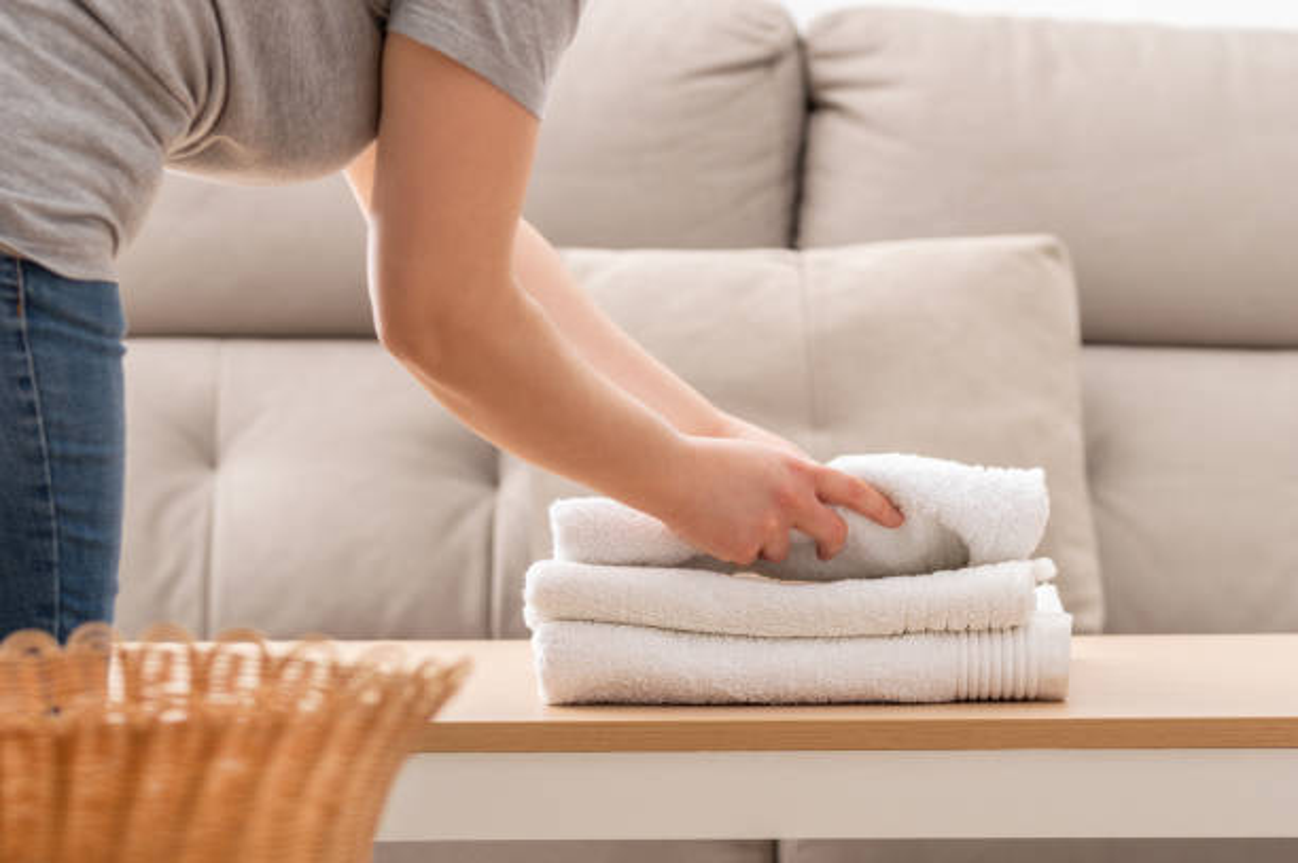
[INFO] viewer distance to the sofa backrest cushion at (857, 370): 2177 millimeters
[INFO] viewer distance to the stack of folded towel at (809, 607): 1534 millimeters
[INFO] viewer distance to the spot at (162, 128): 1361 millimeters
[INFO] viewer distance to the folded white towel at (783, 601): 1533 millimeters
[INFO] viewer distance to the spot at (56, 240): 1302 millimeters
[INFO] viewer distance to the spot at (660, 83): 2397 millimeters
